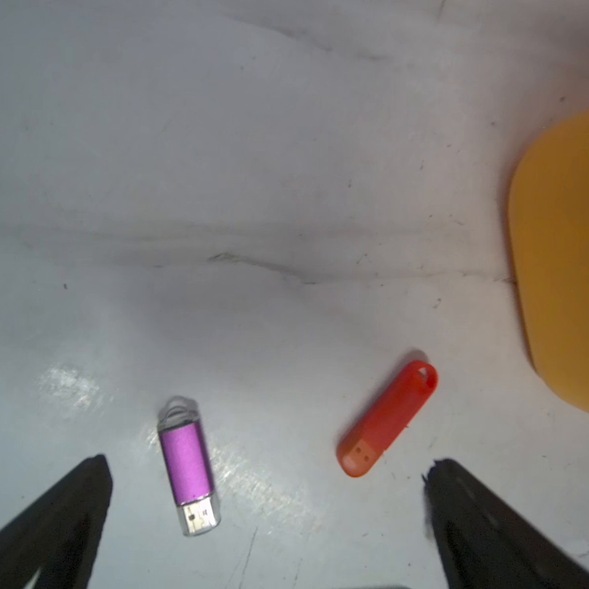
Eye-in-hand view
Let's figure out how wide the orange-red drive near [387, 418] is.
Measured across, the orange-red drive near [387, 418] comes to 0.7 inches.

I want to know how far the orange-red drive near [387, 418] is from the purple flash drive near [180, 428].
The orange-red drive near [387, 418] and the purple flash drive near [180, 428] sit about 3.7 inches from each other.

What's your best estimate of how long the orange-red drive near [387, 418] is?
The physical length of the orange-red drive near [387, 418] comes to roughly 2.5 inches.

Along its longest axis, how long is the purple flash drive near [180, 428]?
The longest side of the purple flash drive near [180, 428] is approximately 2.3 inches.

What does the purple flash drive near [180, 428] measure across?
The breadth of the purple flash drive near [180, 428] is about 0.7 inches.

